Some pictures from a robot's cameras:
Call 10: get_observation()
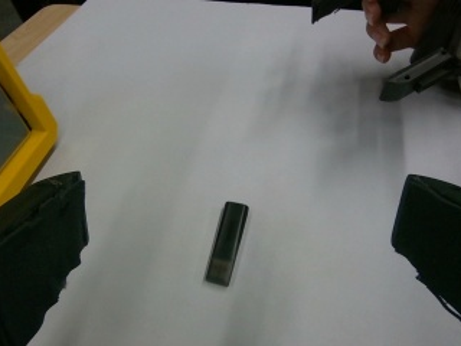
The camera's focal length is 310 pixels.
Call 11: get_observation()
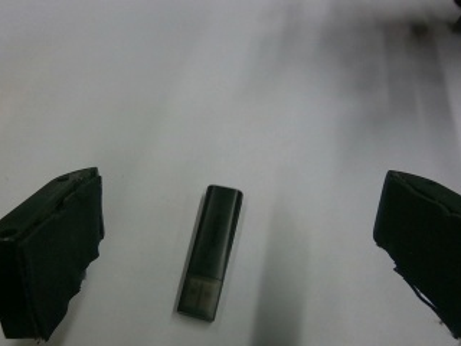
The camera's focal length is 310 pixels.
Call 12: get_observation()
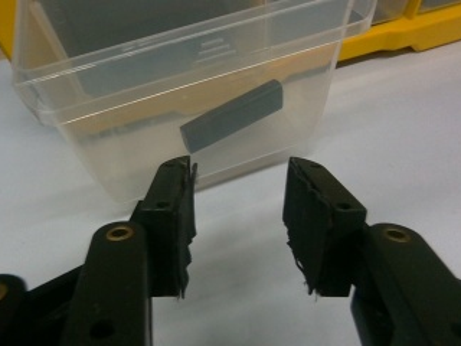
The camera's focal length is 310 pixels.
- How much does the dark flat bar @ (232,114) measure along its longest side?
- 1.9 in
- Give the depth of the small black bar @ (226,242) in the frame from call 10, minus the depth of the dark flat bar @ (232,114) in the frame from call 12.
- 3.1 in
